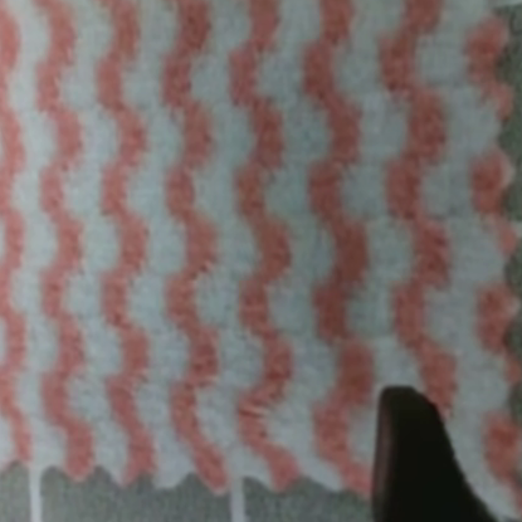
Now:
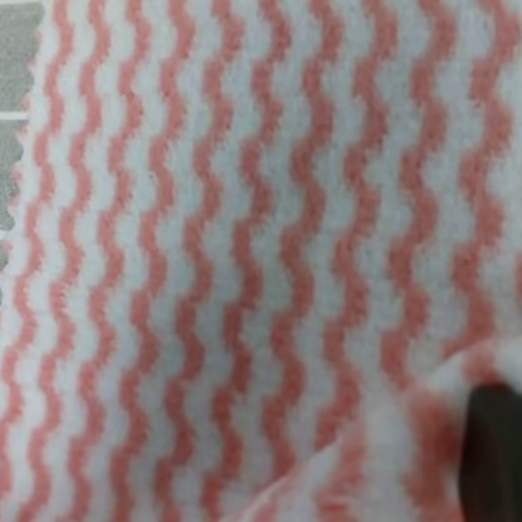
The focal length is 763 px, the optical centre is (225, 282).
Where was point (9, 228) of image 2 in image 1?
out of view
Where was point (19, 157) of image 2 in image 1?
out of view
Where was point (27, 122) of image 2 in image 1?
out of view
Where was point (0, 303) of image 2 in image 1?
out of view
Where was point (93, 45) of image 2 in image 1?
out of view
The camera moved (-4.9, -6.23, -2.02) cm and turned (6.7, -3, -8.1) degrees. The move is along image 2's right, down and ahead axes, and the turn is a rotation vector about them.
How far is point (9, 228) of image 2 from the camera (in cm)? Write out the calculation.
Match in image 1: out of view, so can't triangulate
Depth ≈ 23.8 cm
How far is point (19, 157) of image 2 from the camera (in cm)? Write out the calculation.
Match in image 1: out of view, so can't triangulate
Depth ≈ 24.0 cm
